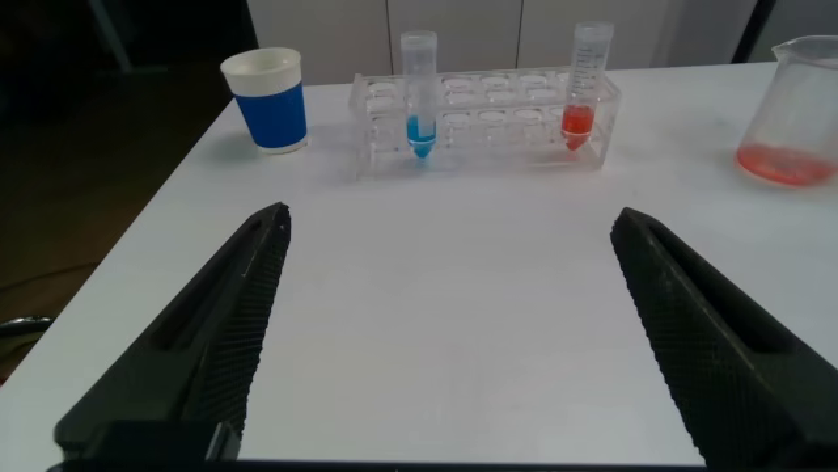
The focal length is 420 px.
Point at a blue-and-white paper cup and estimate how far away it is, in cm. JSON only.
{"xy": [263, 74], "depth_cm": 39.5}
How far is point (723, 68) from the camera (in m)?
0.562
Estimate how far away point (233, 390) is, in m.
0.080
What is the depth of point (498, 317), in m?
0.279
